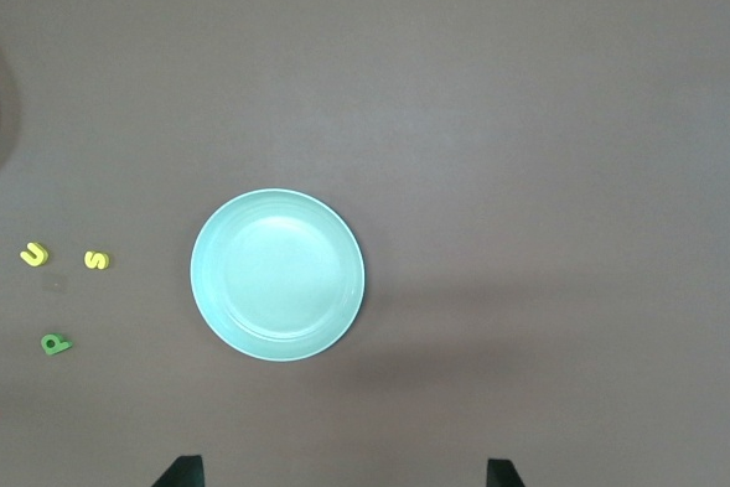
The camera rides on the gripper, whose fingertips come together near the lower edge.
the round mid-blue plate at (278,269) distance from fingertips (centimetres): 42.6
